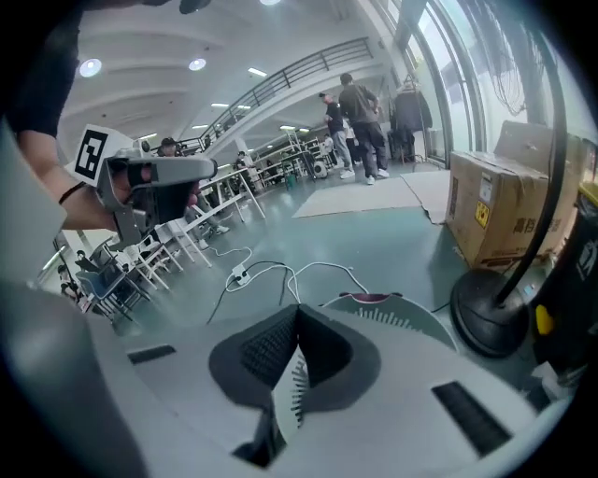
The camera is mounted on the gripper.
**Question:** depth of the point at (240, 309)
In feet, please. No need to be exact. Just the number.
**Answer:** 2

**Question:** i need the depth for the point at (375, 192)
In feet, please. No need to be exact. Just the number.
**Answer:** 5

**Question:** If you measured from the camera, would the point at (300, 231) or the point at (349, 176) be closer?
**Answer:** point at (300, 231)

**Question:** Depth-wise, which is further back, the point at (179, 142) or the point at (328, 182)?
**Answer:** point at (179, 142)

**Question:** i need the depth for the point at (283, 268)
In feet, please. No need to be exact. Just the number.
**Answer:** 3

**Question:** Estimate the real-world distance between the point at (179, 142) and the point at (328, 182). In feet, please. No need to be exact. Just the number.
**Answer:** 23

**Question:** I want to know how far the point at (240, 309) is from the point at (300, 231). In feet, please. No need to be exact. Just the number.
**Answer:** 3

